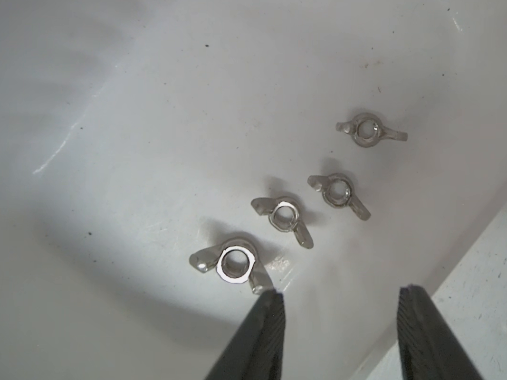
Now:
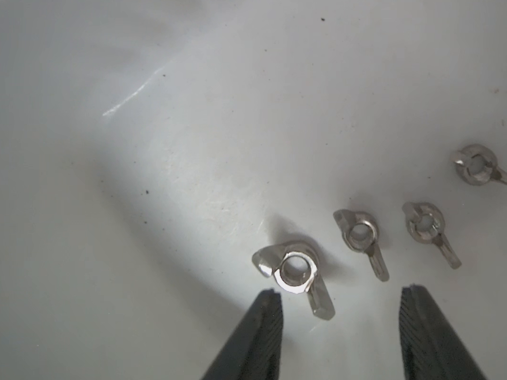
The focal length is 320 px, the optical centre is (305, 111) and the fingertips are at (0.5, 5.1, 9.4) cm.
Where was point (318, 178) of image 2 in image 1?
[237, 179]
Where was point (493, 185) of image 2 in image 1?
[383, 142]
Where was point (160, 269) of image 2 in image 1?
[116, 291]
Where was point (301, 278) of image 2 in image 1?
[243, 269]
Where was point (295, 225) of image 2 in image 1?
[229, 224]
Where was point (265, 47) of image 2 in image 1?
[163, 80]
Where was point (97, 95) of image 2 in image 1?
[23, 159]
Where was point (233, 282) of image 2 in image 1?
[187, 292]
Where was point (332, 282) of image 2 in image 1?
[270, 264]
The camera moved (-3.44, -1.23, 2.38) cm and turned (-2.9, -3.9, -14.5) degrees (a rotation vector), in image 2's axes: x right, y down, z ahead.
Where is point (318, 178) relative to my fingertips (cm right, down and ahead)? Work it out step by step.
Match in image 1: (237, 179)
Lens distortion: small
Without the rotation = (237, 179) rotated by (2.9, 3.9, 14.5) degrees = (247, 146)
Parallax in x = 247 − 318 = -71 px
Pixels from centre = 247 − 305 = -58 px
Depth = (focal length × move right − pixels from centre × move ahead) / parallax = (320 × (-3.44) − (-58) × 2.38) / (-71) = (-1100.8 − (-138.04)) / (-71) = -962.76 / (-71) = 13.6 cm
Right of the camera ≈ 0.5 cm
Down from the camera ≈ 2.6 cm
From the fingertips = (right, down, depth) − fingertips = (0.5, 2.6, 13.6) − (0.5, 5.1, 9.4) = (0.0, -2.5, 4.2) cm
If I closed now, would that point be between the fingertips? no
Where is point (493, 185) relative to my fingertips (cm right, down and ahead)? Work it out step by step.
Match in image 1: (383, 142)
Lens distortion: small
Without the rotation = (383, 142) rotated by (2.9, 3.9, 14.5) degrees = (397, 148)
Parallax in x = 397 − 493 = -96 px
Pixels from centre = 397 − 305 = 92 px
Depth = (focal length × move right − pixels from centre × move ahead) / parallax = (320 × (-3.44) − 92 × 2.38) / (-96) = (-1100.8 − 218.96) / (-96) = -1319.76 / (-96) = 13.7 cm
Right of the camera ≈ 8.0 cm
Down from the camera ≈ 3.0 cm
From the fingertips = (right, down, depth) − fingertips = (8.0, 3.0, 13.7) − (0.5, 5.1, 9.4) = (7.5, -2.1, 4.3) cm
If I closed now, would that point be between the fingertips? no
